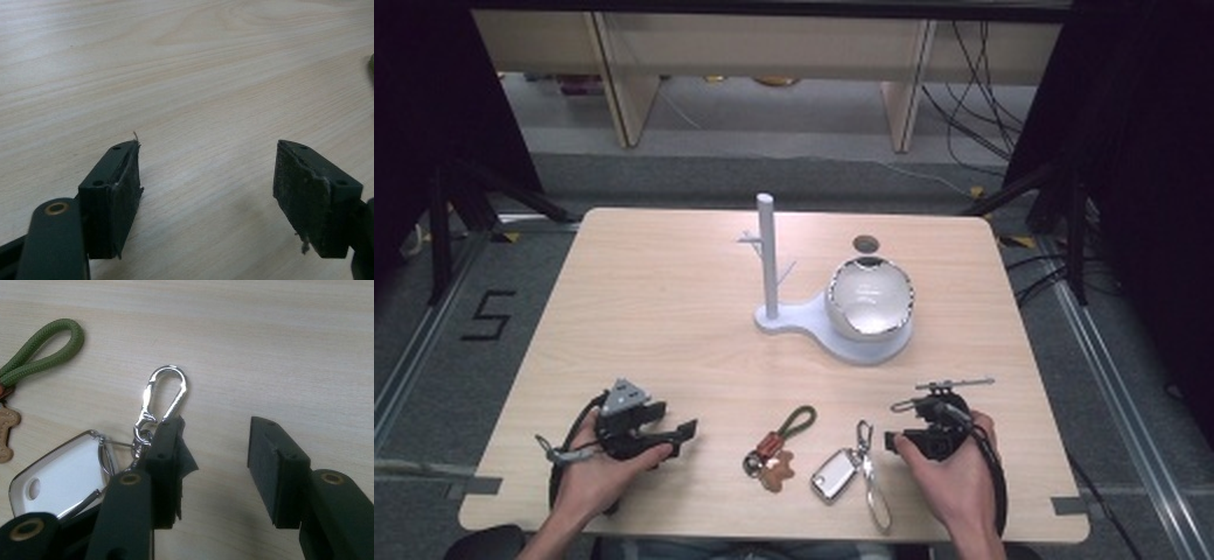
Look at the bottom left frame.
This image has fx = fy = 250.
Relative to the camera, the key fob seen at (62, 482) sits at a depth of 143mm.
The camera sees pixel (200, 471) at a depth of 135mm.
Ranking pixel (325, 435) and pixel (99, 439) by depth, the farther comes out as pixel (99, 439).
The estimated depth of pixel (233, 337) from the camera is 142mm.
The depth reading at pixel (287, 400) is 128mm.
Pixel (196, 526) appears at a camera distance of 131mm.
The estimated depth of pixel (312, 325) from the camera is 130mm.
